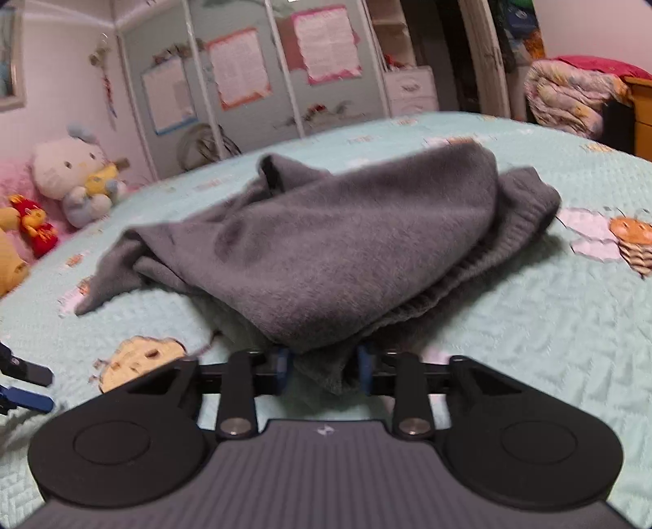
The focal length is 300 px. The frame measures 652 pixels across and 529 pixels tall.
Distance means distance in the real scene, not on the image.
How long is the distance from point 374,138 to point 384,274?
856mm

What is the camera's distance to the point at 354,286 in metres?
0.133

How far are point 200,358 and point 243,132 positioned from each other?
2.400 m

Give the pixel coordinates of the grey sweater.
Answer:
(326, 252)

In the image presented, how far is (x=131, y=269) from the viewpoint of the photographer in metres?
0.344

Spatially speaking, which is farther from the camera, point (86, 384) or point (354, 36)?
point (354, 36)

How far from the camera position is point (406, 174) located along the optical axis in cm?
19.3

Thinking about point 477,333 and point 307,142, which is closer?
point 477,333

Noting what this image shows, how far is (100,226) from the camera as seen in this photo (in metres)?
0.929

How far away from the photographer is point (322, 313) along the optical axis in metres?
0.125

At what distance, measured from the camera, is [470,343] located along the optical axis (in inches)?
6.35

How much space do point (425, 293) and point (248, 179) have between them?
2.371 feet

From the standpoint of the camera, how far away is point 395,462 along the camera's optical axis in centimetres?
4.8

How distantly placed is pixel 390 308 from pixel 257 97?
95.72 inches

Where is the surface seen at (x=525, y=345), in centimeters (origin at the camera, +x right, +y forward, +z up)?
(11.5, 14.5, -4.7)

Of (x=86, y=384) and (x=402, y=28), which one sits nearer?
(x=86, y=384)

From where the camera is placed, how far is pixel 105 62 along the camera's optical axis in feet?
5.056

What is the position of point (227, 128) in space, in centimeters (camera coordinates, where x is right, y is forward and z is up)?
(-81.5, 220.5, 111.4)
